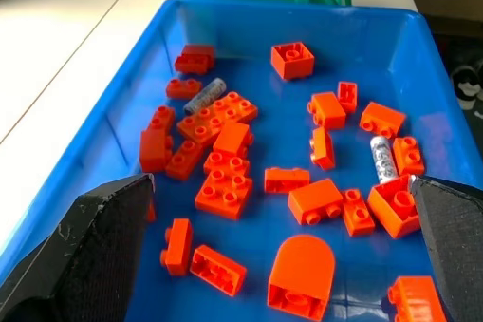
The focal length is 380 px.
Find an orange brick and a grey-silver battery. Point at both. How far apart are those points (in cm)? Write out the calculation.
Orange brick: at (325, 108), depth ≈ 29.7 cm
Grey-silver battery: at (213, 90), depth ≈ 31.7 cm
Gap across the image ≈ 9.2 cm
Depth gap = 31.7 − 29.7 = 2.0 cm
Straight-line distance = √(gap across the image² + depth gap²) = √(9.2² + 2.0²) = 9.4 cm
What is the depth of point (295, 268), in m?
0.190
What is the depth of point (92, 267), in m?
0.065
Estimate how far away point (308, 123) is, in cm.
30.6
